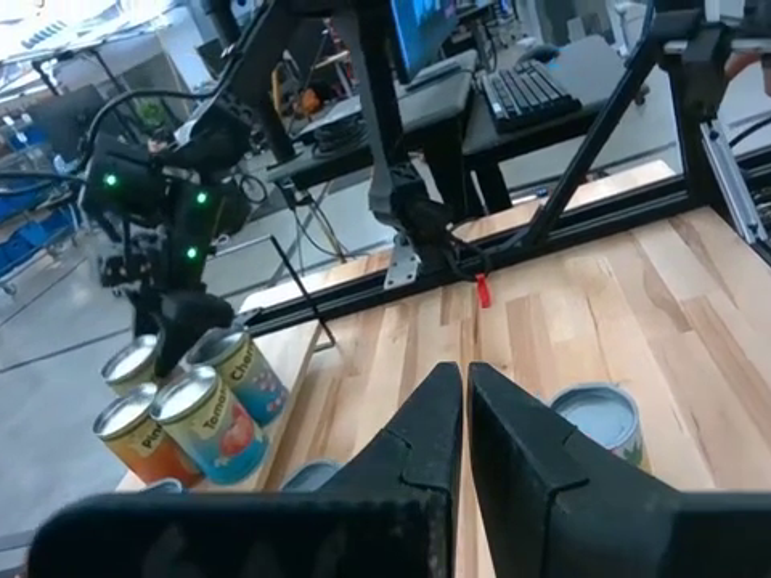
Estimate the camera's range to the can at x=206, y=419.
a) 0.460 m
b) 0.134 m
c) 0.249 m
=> a) 0.460 m
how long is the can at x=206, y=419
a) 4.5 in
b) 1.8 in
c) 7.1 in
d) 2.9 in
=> a) 4.5 in
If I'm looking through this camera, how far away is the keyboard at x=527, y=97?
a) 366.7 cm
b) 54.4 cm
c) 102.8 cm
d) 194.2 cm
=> c) 102.8 cm
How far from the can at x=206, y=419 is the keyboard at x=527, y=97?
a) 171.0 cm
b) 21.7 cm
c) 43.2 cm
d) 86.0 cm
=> d) 86.0 cm
